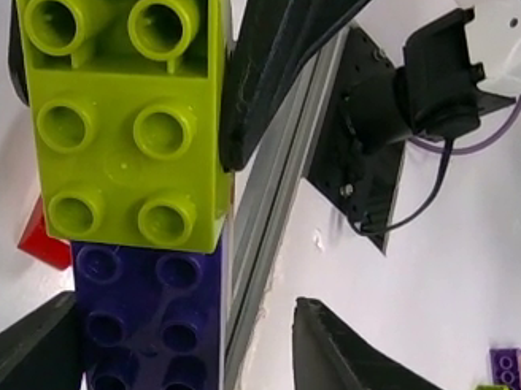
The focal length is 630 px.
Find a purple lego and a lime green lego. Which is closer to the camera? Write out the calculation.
Purple lego: at (517, 370), depth ≈ 68.0 cm
Lime green lego: at (124, 45), depth ≈ 10.2 cm
Compare the depths: 10.2 < 68.0
Closer to the camera: lime green lego
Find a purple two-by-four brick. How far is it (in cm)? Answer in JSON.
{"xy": [150, 303], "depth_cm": 13.2}
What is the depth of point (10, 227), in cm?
36.0
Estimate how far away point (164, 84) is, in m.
0.098
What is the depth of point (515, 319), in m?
0.749
